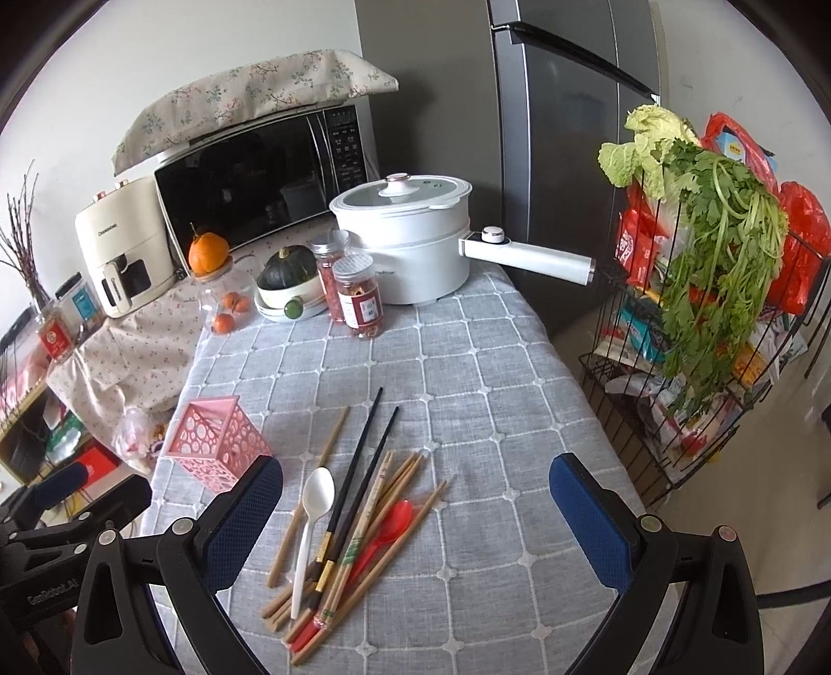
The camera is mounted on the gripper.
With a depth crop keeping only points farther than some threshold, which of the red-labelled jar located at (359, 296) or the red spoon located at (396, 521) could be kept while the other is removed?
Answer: The red-labelled jar
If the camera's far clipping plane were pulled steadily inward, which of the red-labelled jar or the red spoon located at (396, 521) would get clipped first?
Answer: The red-labelled jar
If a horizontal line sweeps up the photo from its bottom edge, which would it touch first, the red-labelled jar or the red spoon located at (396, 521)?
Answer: The red spoon
